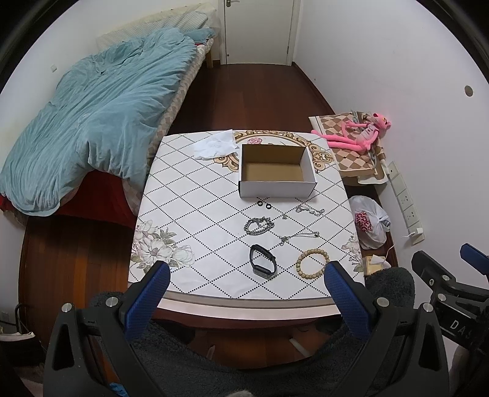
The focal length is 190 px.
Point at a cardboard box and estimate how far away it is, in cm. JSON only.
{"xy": [270, 170], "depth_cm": 50.9}
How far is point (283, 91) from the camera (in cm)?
154.8
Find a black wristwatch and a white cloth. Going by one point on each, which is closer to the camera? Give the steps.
Black wristwatch: pixel (259, 270), depth ≈ 38.6 cm
White cloth: pixel (221, 143), depth ≈ 54.6 cm
Compare the depths: 38.6 < 54.6
Answer: black wristwatch
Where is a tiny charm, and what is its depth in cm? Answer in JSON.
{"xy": [308, 253], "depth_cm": 39.9}
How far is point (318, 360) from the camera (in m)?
0.274
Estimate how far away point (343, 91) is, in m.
1.077
